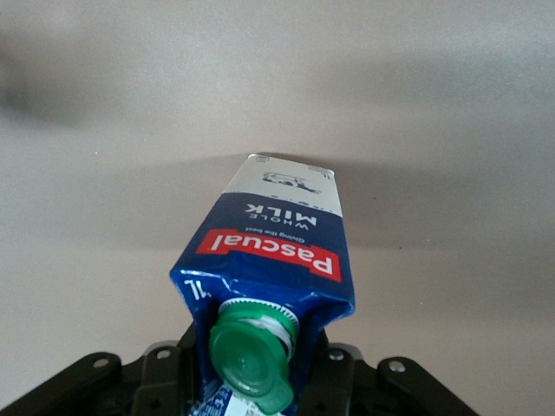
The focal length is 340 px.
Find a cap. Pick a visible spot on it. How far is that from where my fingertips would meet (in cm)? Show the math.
Where the fingertips would meet: at (259, 338), depth ≈ 16.4 cm
Cap: at (253, 335), depth ≈ 11.3 cm
Forward = object depth - fingertip depth = 11.3 - 16.4 = -5.1 cm
Right of the fingertips ≈ 0.1 cm
Down from the fingertips ≈ -2.0 cm
Distance = √(forward² + right² + down²) = √((-5.1)² + 0.1² + (-2.0)²) = 5.5 cm
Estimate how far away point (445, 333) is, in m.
0.360
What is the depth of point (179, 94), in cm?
28.9
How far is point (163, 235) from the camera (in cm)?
34.4
